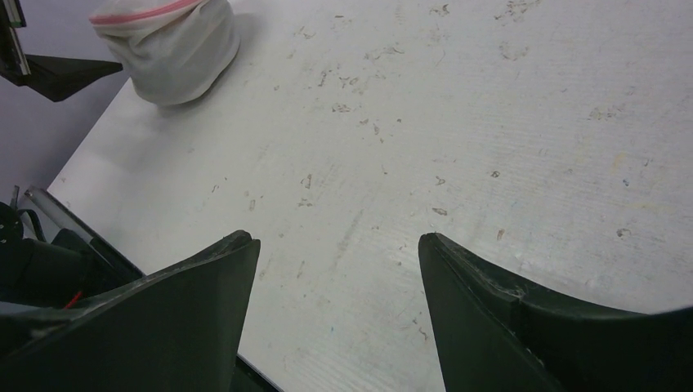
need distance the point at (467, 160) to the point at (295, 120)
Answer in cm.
17.9 centimeters.
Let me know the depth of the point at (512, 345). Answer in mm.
71 millimeters.
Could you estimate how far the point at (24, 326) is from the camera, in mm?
43 millimeters.
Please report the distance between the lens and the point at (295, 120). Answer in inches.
14.1 inches.
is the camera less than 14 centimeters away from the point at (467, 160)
No.
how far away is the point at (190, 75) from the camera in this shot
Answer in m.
0.421 meters.
